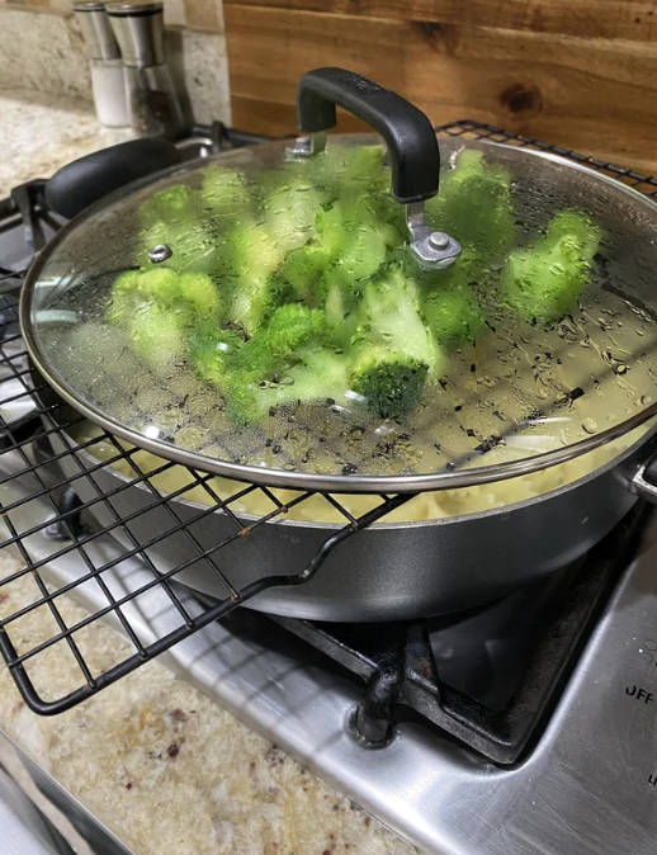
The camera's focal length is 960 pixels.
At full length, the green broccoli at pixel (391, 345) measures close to 61 mm.
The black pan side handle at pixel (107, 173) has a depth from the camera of 597 mm.
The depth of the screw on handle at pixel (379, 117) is 403 mm.
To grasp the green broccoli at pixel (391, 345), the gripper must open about 36 mm.
